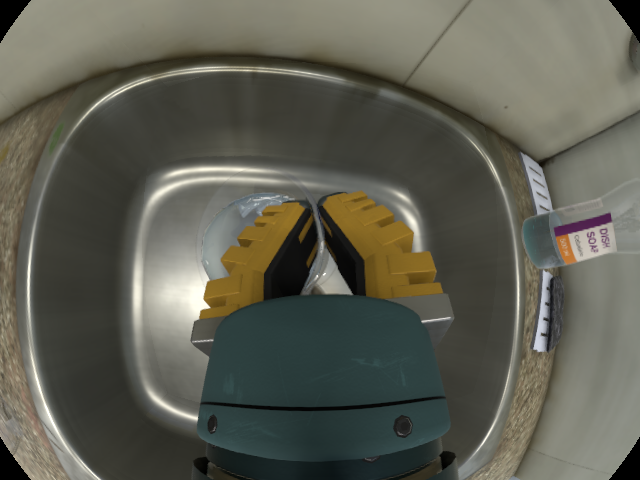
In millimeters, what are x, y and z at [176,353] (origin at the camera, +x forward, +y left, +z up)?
(200, 164, -130)

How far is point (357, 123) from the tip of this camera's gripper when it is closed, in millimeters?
136

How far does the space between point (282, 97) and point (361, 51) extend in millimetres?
76

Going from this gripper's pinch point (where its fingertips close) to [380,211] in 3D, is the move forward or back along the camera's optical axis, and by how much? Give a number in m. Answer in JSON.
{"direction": "back", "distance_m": 0.025}

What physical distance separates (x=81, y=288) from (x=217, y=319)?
20.1 centimetres

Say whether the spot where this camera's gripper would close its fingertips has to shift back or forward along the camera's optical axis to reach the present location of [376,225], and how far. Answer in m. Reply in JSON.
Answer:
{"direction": "back", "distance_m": 0.031}

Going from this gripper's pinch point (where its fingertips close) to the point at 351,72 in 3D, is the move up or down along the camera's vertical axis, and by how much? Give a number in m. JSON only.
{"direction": "up", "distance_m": 0.135}

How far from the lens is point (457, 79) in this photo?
14.1 cm

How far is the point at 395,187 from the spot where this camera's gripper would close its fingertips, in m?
0.209

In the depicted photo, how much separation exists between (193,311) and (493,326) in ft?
1.070

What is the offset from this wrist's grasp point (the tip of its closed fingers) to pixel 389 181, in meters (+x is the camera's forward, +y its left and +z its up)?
(0.165, -0.093, 0.073)

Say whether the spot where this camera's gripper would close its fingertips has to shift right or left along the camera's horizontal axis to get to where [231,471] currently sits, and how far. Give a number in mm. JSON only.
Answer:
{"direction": "left", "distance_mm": 16}

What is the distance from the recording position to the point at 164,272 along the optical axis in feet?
0.704

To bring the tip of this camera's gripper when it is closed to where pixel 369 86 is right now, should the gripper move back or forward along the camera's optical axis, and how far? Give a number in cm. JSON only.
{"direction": "forward", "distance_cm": 3.6}

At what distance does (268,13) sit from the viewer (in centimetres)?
9.7

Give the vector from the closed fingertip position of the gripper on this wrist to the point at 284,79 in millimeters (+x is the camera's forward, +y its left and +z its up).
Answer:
(26, 27, 121)

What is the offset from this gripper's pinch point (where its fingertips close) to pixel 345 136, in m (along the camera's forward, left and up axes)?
(0.095, -0.027, 0.101)

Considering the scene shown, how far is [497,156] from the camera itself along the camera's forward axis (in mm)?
184

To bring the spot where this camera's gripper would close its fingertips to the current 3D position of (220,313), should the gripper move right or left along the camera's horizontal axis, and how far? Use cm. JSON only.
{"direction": "left", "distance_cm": 3.2}

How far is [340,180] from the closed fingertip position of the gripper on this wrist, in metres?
0.177
